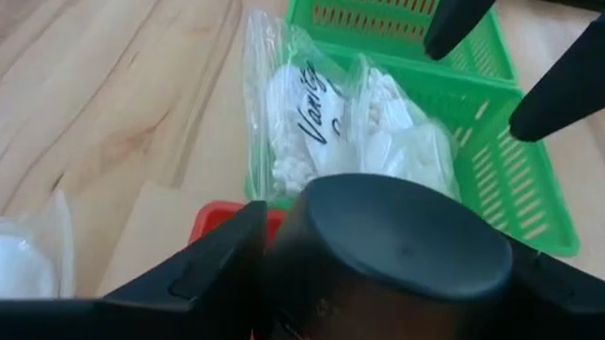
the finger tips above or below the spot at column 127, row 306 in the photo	above
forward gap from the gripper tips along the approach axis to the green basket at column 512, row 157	122 mm
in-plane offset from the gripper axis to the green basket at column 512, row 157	right: 104 mm and down: 30 mm
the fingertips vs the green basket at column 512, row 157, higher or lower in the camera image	lower
